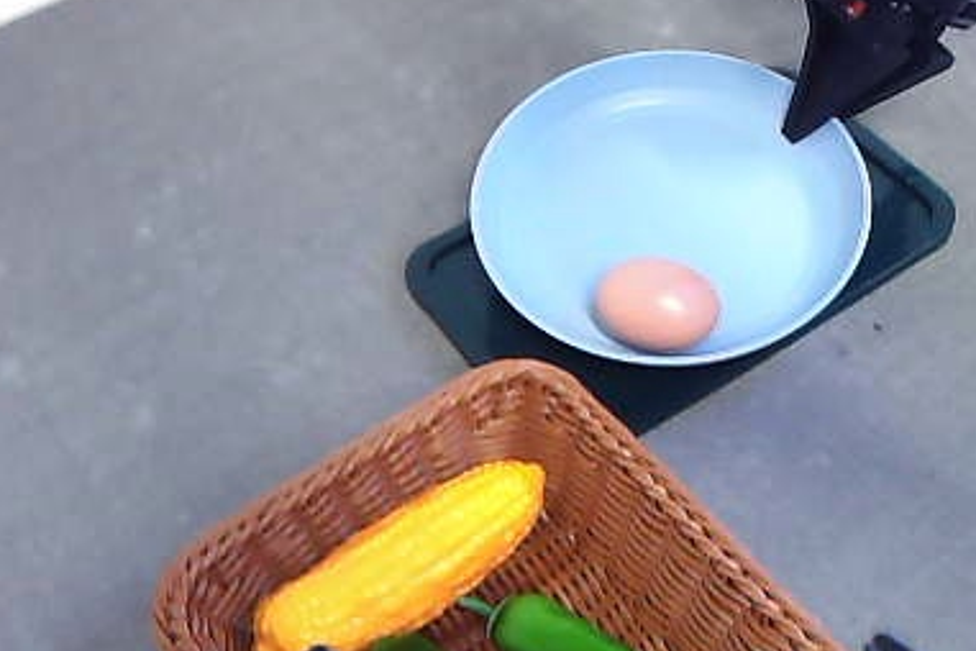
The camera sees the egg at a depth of 22.5 inches.
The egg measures 2.4 inches across.
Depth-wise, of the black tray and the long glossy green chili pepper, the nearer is the long glossy green chili pepper.
